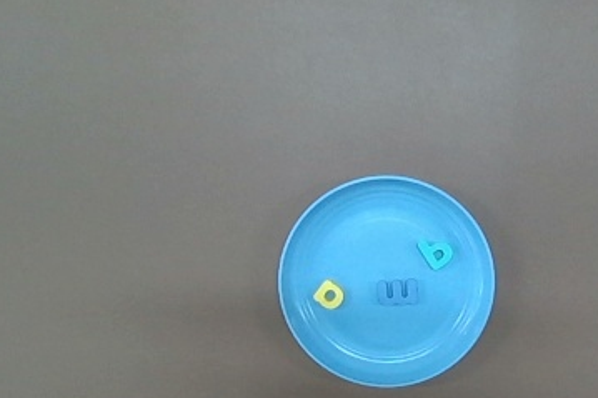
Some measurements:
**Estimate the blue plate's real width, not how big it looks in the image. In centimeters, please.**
19.7

